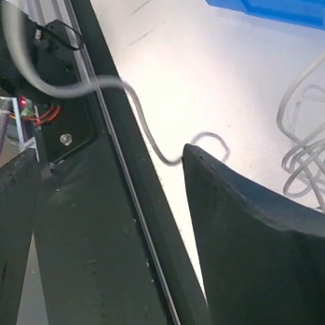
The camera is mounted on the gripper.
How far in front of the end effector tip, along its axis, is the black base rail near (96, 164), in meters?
Roughly 0.124 meters.

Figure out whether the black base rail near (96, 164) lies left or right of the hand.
Left.

